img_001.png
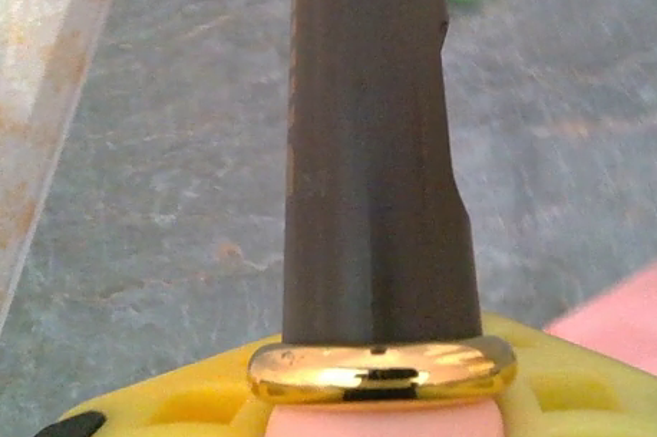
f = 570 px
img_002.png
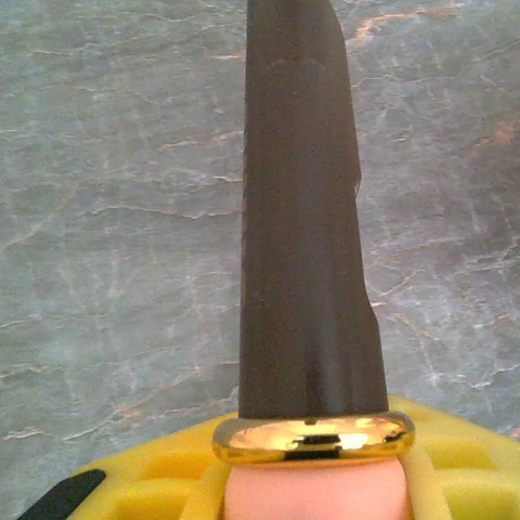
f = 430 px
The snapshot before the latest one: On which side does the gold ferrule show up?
Right.
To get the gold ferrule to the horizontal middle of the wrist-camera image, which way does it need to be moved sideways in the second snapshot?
Left.
